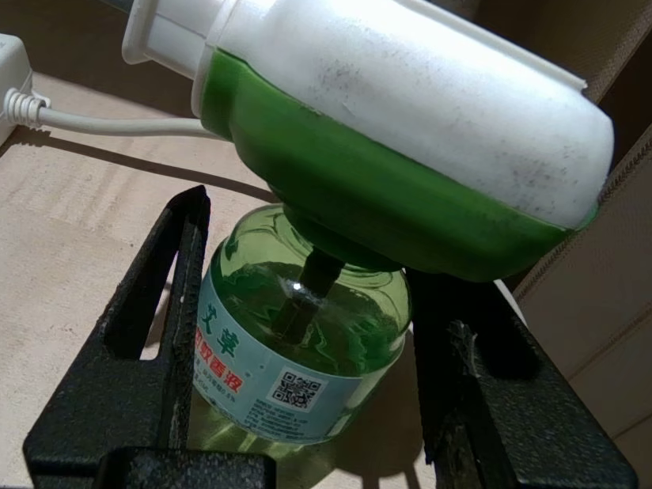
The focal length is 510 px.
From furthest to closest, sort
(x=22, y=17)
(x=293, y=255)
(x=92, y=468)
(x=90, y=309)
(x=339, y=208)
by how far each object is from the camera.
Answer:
1. (x=22, y=17)
2. (x=90, y=309)
3. (x=293, y=255)
4. (x=339, y=208)
5. (x=92, y=468)

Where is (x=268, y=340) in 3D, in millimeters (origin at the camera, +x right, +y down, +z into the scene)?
(-11, 18, 95)

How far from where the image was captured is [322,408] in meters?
0.104

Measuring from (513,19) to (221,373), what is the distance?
27.1cm

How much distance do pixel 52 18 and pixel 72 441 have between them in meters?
0.278

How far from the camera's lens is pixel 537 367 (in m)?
0.084

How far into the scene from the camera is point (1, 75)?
17.3 centimetres

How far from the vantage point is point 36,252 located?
0.516ft

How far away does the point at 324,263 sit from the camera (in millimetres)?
99

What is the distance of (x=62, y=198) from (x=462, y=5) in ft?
0.700

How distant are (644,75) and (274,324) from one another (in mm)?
143

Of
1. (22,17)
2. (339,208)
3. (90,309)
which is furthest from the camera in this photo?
(22,17)

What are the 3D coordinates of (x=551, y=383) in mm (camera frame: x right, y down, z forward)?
(34, 21, 82)

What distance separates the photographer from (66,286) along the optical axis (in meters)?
0.152

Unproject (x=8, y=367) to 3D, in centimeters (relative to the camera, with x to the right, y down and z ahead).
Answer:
(-8.8, 3.4, 13.0)

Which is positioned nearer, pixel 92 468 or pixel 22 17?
pixel 92 468

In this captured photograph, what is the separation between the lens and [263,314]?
0.096 meters

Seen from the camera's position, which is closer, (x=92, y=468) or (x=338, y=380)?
(x=92, y=468)

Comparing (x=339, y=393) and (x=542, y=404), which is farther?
(x=339, y=393)

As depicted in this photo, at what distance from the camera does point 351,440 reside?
145 millimetres

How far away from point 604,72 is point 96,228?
17.9cm

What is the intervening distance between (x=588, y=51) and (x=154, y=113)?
17.7 cm

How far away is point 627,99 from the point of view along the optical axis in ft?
0.561
